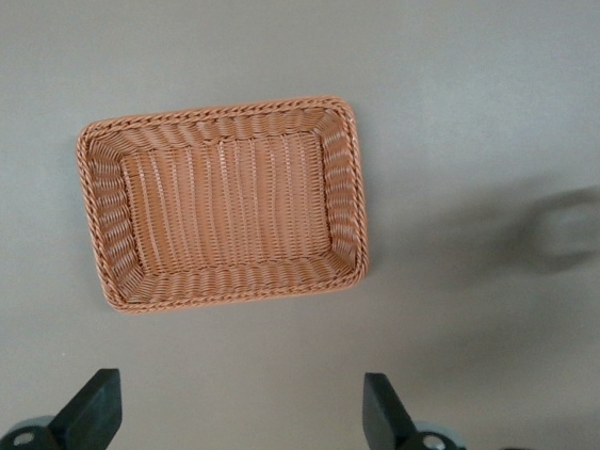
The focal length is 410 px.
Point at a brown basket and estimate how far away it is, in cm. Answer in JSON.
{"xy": [216, 203], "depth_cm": 57.9}
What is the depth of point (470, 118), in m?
0.581
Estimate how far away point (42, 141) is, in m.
0.562
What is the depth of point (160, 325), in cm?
60.3
